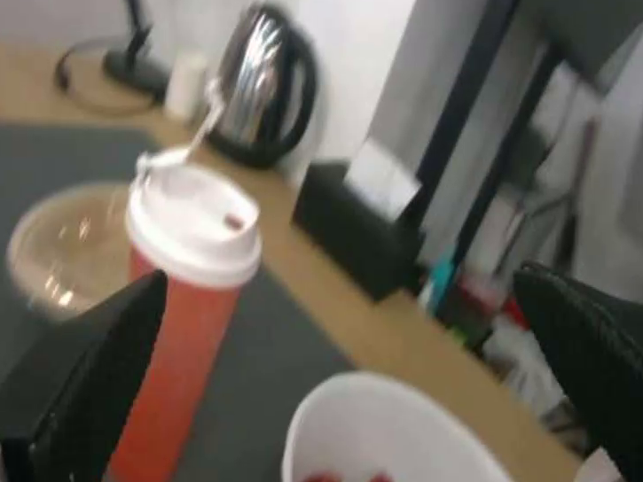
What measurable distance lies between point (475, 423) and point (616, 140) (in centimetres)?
252.9

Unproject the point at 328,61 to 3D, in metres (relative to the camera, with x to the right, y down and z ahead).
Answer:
(0.014, -0.273, 0.871)

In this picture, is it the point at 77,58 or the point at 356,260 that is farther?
the point at 77,58

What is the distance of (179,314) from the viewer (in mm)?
262

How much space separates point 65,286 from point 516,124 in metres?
1.231

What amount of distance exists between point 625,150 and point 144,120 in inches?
108.39

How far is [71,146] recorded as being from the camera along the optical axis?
630 mm

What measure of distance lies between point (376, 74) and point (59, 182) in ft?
1.789

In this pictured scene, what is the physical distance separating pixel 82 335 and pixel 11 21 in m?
1.366

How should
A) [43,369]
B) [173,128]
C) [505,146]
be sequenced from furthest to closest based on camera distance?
[505,146] → [173,128] → [43,369]

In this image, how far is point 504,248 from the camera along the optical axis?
1.781 metres

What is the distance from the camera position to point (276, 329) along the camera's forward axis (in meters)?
0.564

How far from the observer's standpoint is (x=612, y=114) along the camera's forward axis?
2.518m

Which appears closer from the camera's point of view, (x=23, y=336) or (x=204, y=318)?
(x=204, y=318)

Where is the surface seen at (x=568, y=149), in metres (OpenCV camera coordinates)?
(1.435, -0.401, 2.551)

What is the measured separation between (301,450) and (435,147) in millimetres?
633

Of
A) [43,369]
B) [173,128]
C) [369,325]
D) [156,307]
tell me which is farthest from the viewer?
[173,128]

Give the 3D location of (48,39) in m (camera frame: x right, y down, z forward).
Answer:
(-0.772, -0.428, 1.178)

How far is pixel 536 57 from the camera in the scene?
50.42 inches

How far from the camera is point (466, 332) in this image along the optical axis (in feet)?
4.046

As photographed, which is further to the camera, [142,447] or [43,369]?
[142,447]

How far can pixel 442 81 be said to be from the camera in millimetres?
950

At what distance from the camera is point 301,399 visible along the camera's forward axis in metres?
0.494
